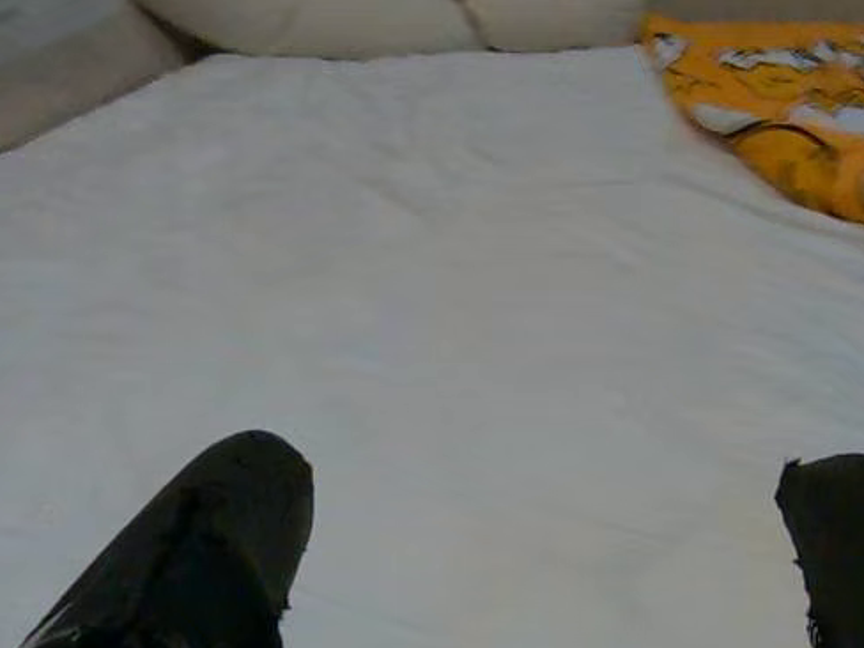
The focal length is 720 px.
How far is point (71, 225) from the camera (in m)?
0.597
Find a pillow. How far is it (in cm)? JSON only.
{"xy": [317, 23], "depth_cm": 101.1}
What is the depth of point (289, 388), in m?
0.405
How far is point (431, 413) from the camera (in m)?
0.384
